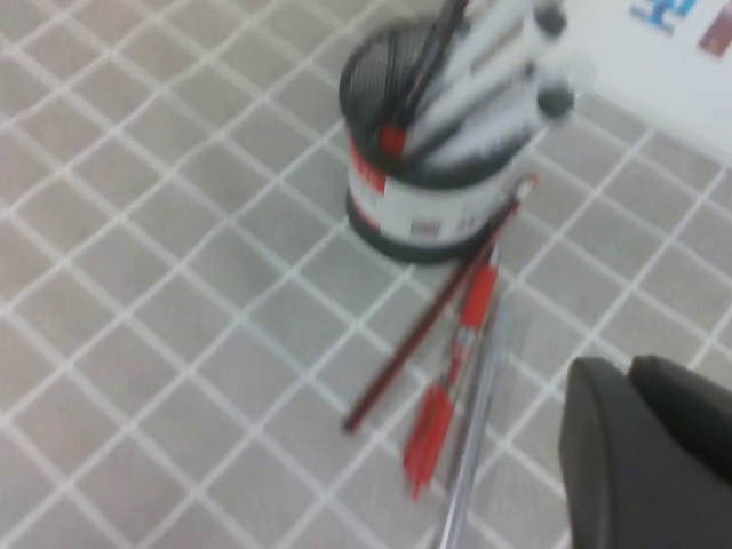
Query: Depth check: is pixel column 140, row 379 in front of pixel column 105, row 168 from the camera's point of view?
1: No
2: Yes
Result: 2
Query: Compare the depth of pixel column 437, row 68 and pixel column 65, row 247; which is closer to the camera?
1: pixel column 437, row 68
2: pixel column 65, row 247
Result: 1
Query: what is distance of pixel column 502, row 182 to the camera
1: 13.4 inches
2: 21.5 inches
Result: 1
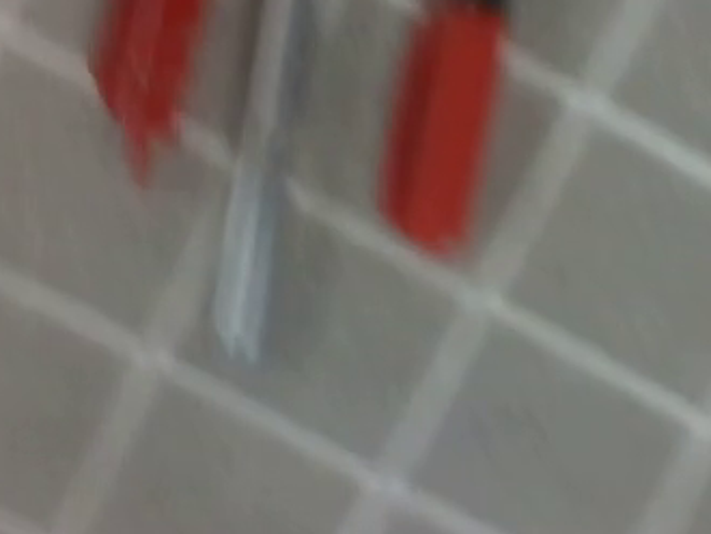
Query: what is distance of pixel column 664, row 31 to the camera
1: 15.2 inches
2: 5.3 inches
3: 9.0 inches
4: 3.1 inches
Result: 3
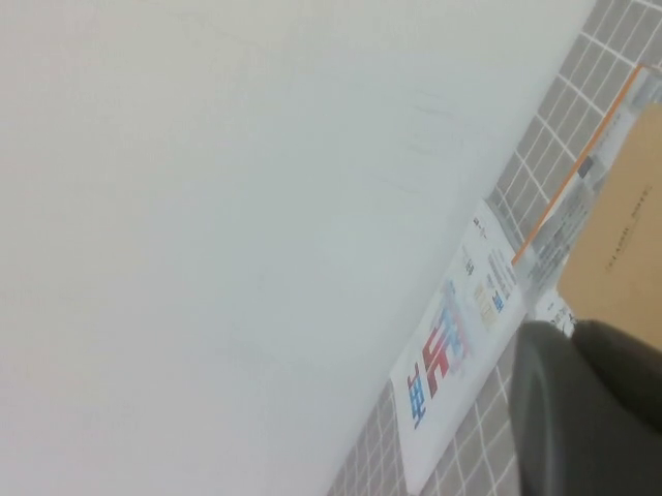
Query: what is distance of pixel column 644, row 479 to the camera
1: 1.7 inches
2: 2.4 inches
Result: 2
